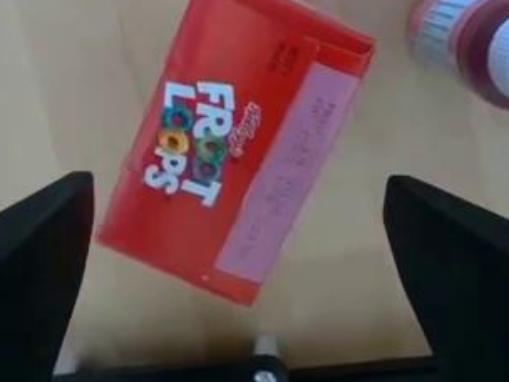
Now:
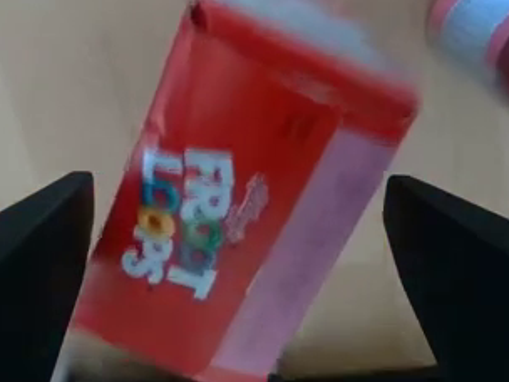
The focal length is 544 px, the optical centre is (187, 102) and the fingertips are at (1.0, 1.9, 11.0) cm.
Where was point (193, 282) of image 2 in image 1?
[202, 190]
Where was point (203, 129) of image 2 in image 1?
[211, 64]
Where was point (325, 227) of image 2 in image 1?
[305, 144]
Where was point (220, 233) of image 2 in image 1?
[223, 149]
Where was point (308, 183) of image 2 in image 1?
[291, 107]
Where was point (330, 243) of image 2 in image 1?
[309, 161]
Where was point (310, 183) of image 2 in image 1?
[293, 107]
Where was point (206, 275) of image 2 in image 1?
[212, 185]
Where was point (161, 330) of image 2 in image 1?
[175, 237]
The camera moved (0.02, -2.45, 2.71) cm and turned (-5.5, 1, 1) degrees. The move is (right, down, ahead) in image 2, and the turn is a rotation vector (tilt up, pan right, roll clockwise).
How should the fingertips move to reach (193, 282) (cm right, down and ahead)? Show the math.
Same point in image 1: (202, 190)
Lens distortion: small
Without the rotation = (202, 190) rotated by (5.5, -1, -1) degrees = (193, 137)
Parallax in y = 137 − 282 = -145 px
Pixels from centre = 137 − 102 = 35 px
Depth = (focal length × move down − pixels from centre × move ahead) ÷ parallax = (544 × (-2.45) − 35 × 2.71) ÷ (-145) = (-1332.8 − 94.85) ÷ (-145) = -1427.65 ÷ (-145) = 9.8 cm
Right of the camera = (x − centre x) × depth ÷ focal length = (193 − 187) × 9.8 ÷ 544 = 0.1 cm
Down from the camera = (y − centre y) × depth ÷ focal length = (282 − 102) × 9.8 ÷ 544 = 3.2 cm
Offset = (right, down, depth) − fingertips = (0.1, 3.2, 9.8) − (1.0, 1.9, 11.0) = (-0.9, 1.3, -1.2) cm
Would the fingertips close on that exact spot? yes
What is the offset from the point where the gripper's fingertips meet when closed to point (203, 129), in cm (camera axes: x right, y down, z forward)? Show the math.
Same point in image 1: (211, 64)
Lens distortion: small
Without the rotation = (211, 64) rotated by (5.5, -1, -1) degrees = (201, 11)
Parallax in y = 11 − 129 = -118 px
Pixels from centre = 11 − 102 = -91 px
Depth = (focal length × move down − pixels from centre × move ahead) ÷ parallax = (544 × (-2.45) − (-91) × 2.71) ÷ (-118) = (-1332.8 − (-246.61)) ÷ (-118) = -1086.19 ÷ (-118) = 9.2 cm
Right of the camera = (x − centre x) × depth ÷ focal length = (203 − 187) × 9.2 ÷ 544 = 0.3 cm
Down from the camera = (y − centre y) × depth ÷ focal length = (129 − 102) × 9.2 ÷ 544 = 0.5 cm
Offset = (right, down, depth) − fingertips = (0.3, 0.5, 9.2) − (1.0, 1.9, 11.0) = (-0.7, -1.4, -1.8) cm
Would the fingertips close on that exact spot? no
